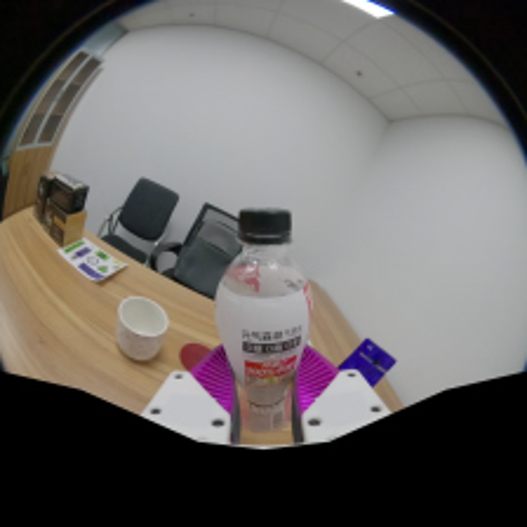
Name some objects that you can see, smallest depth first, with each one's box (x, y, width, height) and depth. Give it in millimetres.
1. white cup: [118, 296, 51, 64], 328 mm
2. red round coaster: [179, 343, 33, 29], 376 mm
3. black office chair: [151, 202, 91, 97], 1129 mm
4. black office chair: [99, 179, 80, 87], 1226 mm

